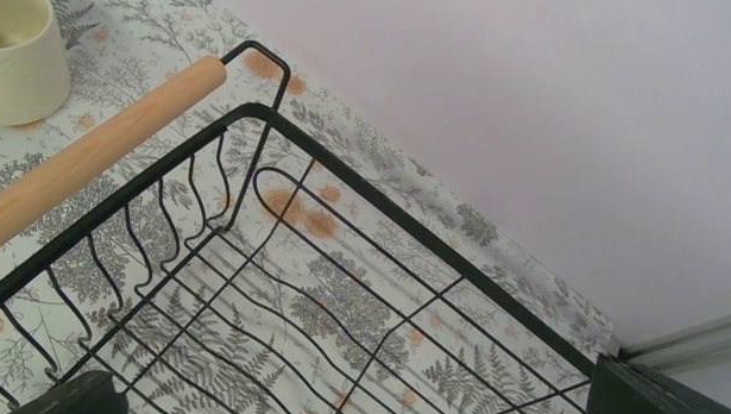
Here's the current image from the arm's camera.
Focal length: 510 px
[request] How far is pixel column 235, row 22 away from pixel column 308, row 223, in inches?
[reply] The vector from pixel column 235, row 22 to pixel column 308, row 223 has a length of 10.4 inches.
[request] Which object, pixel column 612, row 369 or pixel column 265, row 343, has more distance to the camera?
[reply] Of the two, pixel column 612, row 369 and pixel column 265, row 343, the farther is pixel column 265, row 343.
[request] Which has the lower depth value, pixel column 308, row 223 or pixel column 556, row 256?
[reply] Of pixel column 308, row 223 and pixel column 556, row 256, the shallower in depth is pixel column 308, row 223.
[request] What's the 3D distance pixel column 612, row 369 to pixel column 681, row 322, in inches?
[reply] The real-world distance between pixel column 612, row 369 and pixel column 681, row 322 is approximately 21.4 inches.
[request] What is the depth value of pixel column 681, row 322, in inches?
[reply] The scene depth at pixel column 681, row 322 is 21.3 inches.
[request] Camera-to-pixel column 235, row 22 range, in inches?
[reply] The distance between the lens and pixel column 235, row 22 is 23.2 inches.
